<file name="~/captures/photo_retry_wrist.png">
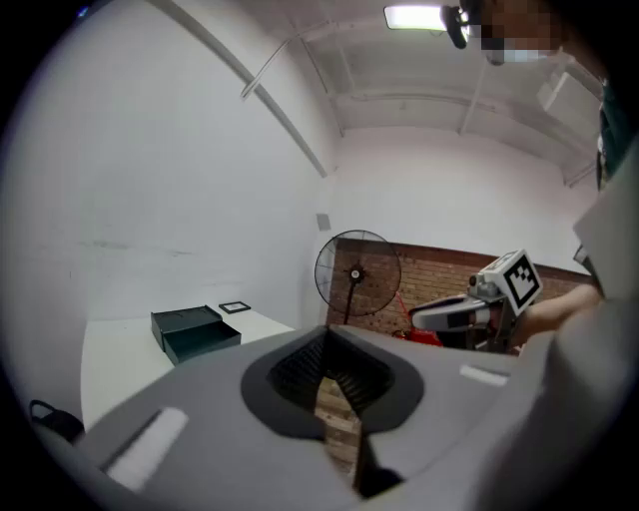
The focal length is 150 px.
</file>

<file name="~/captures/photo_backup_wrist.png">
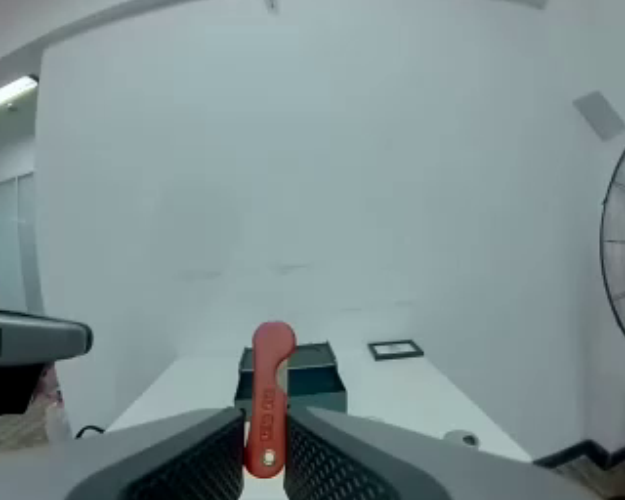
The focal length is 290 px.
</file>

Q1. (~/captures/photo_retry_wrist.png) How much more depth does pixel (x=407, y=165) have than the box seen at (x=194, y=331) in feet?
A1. Something like 3.9 ft.

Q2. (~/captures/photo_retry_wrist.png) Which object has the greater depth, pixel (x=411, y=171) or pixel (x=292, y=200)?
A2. Pixel (x=411, y=171) is the more distant one.

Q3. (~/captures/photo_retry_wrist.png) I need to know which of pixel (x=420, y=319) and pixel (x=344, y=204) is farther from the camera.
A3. Pixel (x=344, y=204) is further.

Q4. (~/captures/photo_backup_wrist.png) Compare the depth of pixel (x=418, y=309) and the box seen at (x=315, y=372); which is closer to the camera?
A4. I'd say the box seen at (x=315, y=372).

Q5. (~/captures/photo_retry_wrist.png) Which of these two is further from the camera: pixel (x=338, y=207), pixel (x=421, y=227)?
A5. pixel (x=338, y=207)

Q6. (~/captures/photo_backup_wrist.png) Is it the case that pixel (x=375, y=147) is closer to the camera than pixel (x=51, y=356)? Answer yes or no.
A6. no

